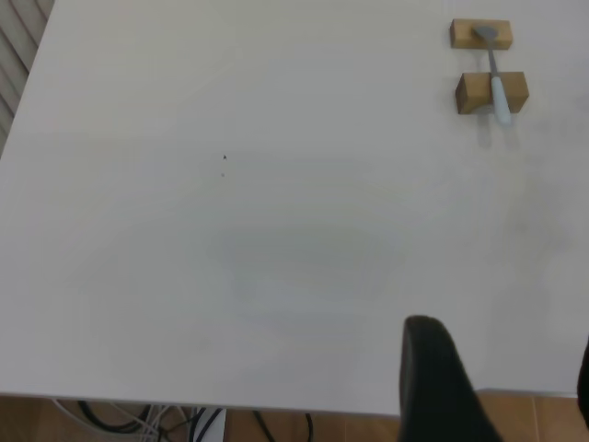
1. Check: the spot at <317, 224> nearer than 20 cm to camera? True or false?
False.
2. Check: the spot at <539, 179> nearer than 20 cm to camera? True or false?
False.
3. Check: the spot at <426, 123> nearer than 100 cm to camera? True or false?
True.
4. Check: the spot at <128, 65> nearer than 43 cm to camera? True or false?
False.
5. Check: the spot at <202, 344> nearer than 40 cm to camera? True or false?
False.
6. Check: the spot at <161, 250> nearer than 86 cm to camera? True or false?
True.
